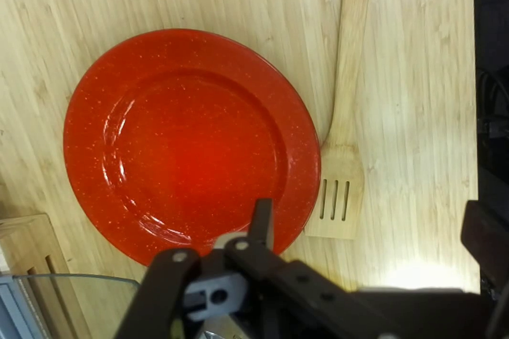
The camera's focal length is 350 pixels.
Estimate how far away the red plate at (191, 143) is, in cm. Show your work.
Real size: about 25.8 cm
Opposite edges: (63, 156), (316, 133)
Apparent size = sqrt((316 - 63)^2 + (156 - 133)^2) = 254 px
Distance from the camera = focal length * real size / apparent size = 350 * 25.8 / 254 = 35.6 cm
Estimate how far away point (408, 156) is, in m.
0.358
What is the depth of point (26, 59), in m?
0.351
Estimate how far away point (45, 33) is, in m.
0.343
